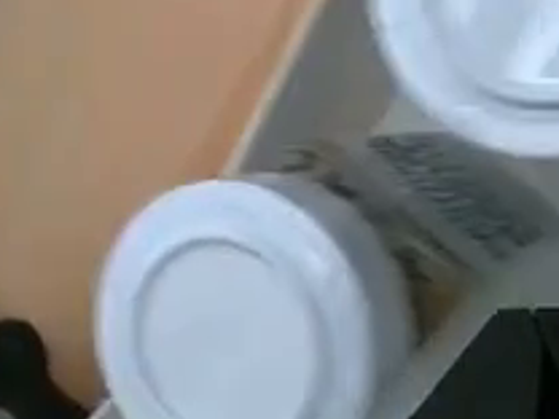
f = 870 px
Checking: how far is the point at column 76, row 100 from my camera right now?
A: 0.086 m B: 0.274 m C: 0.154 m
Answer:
B
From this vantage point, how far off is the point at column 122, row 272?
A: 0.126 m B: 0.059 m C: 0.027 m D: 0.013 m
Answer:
A
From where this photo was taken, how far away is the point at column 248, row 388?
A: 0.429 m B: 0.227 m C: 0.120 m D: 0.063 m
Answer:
C
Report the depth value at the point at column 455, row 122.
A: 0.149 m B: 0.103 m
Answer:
B
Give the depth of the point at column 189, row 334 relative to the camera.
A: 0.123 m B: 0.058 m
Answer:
A
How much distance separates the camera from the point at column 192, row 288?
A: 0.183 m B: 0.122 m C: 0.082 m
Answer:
B
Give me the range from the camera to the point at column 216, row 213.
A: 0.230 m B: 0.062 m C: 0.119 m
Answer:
C
